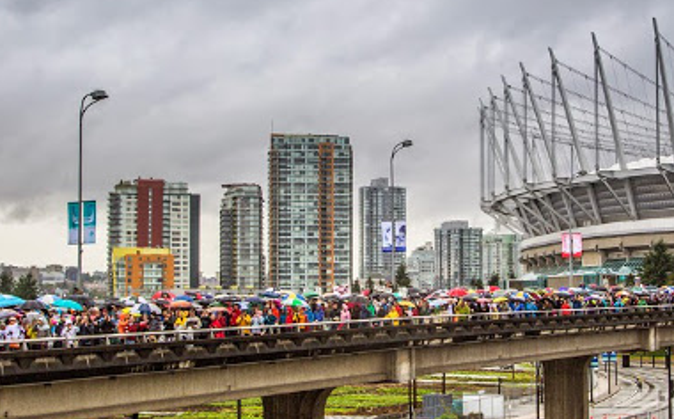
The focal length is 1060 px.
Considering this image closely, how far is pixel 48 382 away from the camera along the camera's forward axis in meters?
28.8

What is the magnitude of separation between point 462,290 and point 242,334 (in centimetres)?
2565

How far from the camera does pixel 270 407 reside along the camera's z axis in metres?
41.7

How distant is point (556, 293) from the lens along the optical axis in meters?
63.9

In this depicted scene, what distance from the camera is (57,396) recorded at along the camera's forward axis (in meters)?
29.3

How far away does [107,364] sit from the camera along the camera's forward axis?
29942 mm

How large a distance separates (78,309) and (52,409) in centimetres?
572

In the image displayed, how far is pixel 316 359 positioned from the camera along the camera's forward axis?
38659 millimetres

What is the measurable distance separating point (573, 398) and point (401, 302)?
1827 cm

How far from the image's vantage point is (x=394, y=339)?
41.6 metres

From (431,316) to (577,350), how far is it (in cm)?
1535

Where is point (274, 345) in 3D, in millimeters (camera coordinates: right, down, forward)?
(-2161, 4665, 36421)

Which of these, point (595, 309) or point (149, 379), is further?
point (595, 309)

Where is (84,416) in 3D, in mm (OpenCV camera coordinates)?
(-7199, 5891, 30259)

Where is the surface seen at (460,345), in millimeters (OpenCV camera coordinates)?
(5445, 5998, 46763)

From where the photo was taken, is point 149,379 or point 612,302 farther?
point 612,302

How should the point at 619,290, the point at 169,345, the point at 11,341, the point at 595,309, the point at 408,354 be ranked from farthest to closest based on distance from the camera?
1. the point at 619,290
2. the point at 595,309
3. the point at 408,354
4. the point at 169,345
5. the point at 11,341

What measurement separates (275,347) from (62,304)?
724cm

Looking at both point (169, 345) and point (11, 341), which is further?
point (169, 345)

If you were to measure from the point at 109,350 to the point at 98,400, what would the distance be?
153 cm

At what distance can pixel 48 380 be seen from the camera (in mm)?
28703

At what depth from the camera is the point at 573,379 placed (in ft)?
204

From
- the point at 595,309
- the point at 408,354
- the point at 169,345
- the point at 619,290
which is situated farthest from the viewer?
the point at 619,290
